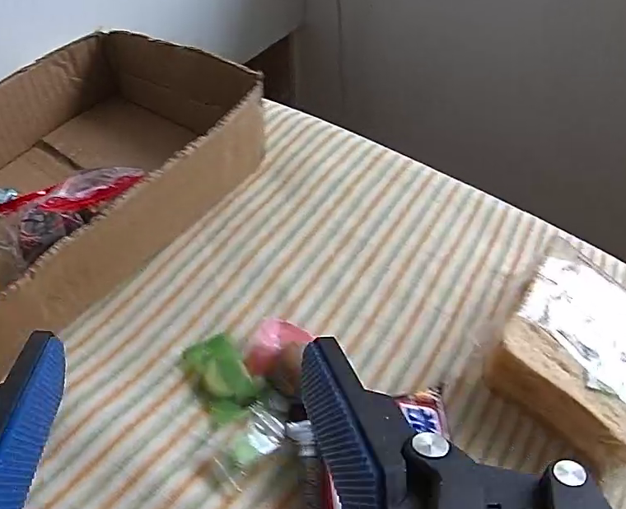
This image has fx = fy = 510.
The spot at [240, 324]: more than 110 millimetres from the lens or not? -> Yes
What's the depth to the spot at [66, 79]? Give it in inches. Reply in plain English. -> The estimated depth of the spot at [66, 79] from the camera is 13.3 inches.
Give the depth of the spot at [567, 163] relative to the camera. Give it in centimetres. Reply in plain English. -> In camera coordinates, the spot at [567, 163] has a depth of 64.9 centimetres.
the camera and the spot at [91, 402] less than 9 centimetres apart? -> No
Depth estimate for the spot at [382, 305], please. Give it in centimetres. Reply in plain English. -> The z-distance from the camera to the spot at [382, 305] is 26.8 centimetres.
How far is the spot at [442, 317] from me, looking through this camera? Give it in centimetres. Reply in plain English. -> The camera sees the spot at [442, 317] at a depth of 26.5 centimetres.
